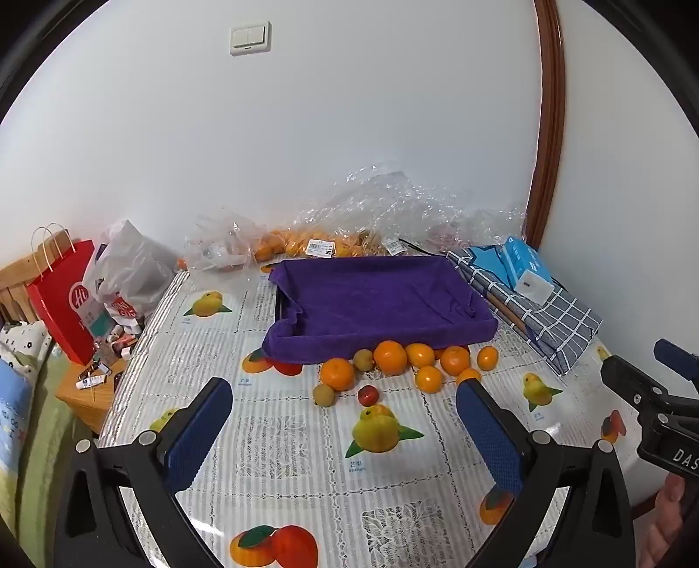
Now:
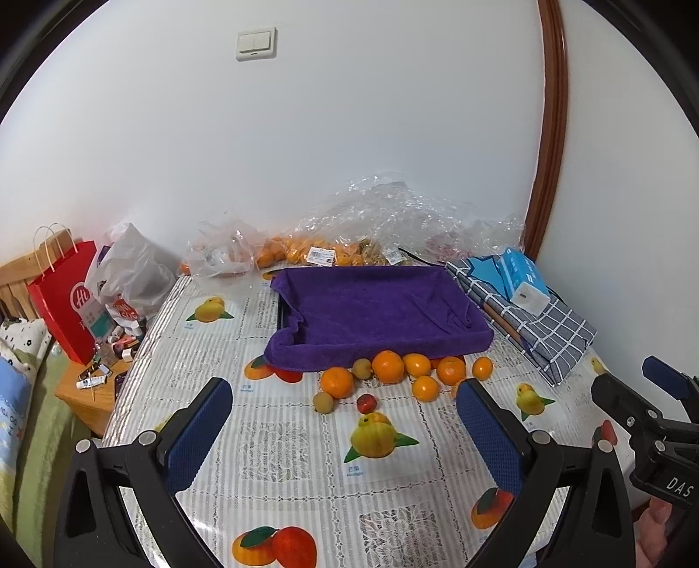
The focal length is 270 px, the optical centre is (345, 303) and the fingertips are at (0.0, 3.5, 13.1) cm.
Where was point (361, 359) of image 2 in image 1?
[362, 350]
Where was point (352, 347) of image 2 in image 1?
[353, 337]
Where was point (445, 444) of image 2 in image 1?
[451, 436]
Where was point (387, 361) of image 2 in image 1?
[389, 352]
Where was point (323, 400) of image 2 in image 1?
[324, 392]
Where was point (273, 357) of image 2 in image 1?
[271, 350]
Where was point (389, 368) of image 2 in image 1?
[391, 359]
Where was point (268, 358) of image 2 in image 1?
[266, 351]
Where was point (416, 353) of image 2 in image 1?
[420, 343]
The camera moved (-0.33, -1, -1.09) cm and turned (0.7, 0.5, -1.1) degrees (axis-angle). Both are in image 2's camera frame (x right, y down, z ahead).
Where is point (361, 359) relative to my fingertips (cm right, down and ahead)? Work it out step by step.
In image 1: (362, 350)
Lens distortion: small
With the camera's turn undone = (362, 350) rotated by (-0.7, -0.5, 1.1) degrees = (359, 354)
Parallax in y = 354 - 359 = -5 px, too small to triangulate
Depth: about 35.0 cm
Right of the camera: about 2.0 cm
Down from the camera: about 7.5 cm
Offset = (right, down, depth) - fingertips = (2.0, 7.5, 35.0) - (0.0, 3.5, 13.1) = (2.0, 4.0, 21.9) cm
Would closing now pinch that exact spot? no
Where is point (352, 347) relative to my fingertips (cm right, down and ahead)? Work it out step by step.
In image 1: (353, 337)
Lens distortion: small
With the camera's turn undone = (353, 337) rotated by (-0.7, -0.5, 1.1) degrees = (350, 340)
Parallax in y = 340 - 347 = -7 px, too small to triangulate
Depth: about 35.0 cm
Right of the camera = (x - centre x) * depth / focal length = (352 - 345) * 35.0 / 270 = 0.9 cm
Down from the camera = (y - centre y) * depth / focal length = (347 - 303) * 35.0 / 270 = 5.7 cm
Offset = (right, down, depth) - fingertips = (0.9, 5.7, 35.0) - (0.0, 3.5, 13.1) = (0.9, 2.2, 21.9) cm
Would closing now pinch that exact spot? no
